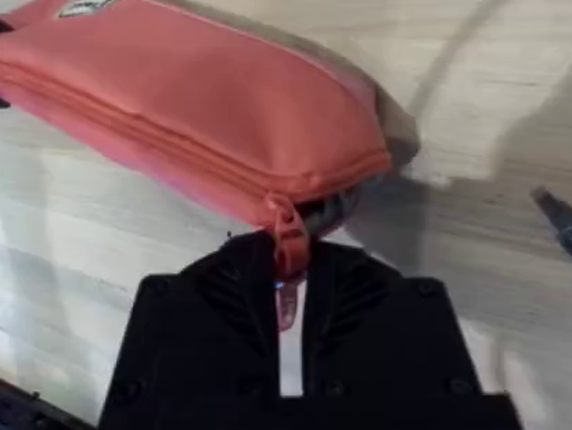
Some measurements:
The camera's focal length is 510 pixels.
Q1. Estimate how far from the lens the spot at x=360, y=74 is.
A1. Approx. 24.7 centimeters

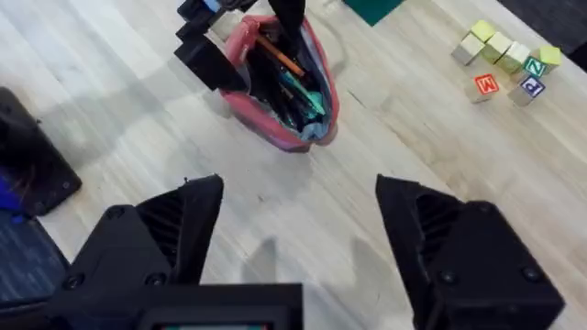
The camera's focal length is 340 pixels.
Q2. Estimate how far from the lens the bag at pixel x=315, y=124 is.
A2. Approx. 46.3 centimeters

